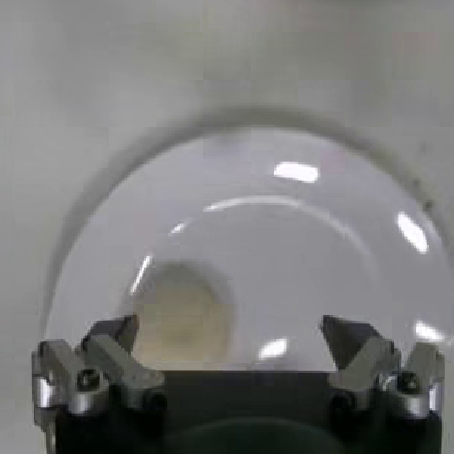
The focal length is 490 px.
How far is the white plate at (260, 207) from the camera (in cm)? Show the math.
True size ≈ 28.2 cm
Edge pixels: (72, 245), (444, 250)
Size in the image = √((444 - 72)² + (250 - 245)²) = 372 px
Depth = focal length × true size / size in the image = 490 × 28.2 / 372 = 37.1 cm
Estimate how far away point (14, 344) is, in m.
0.352
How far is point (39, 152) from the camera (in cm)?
36.0
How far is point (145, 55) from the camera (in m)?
0.369
